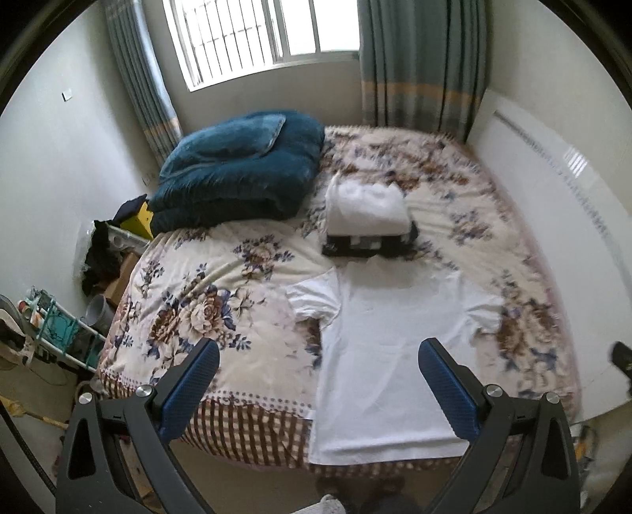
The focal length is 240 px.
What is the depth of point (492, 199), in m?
1.088
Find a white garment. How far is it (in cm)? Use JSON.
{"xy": [378, 411], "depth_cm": 57.0}
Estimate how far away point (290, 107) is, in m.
1.815
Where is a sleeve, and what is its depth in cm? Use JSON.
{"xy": [315, 297], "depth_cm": 80.1}
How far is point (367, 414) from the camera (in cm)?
56.9
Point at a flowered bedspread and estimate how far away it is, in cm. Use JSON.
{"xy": [216, 282], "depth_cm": 91.8}
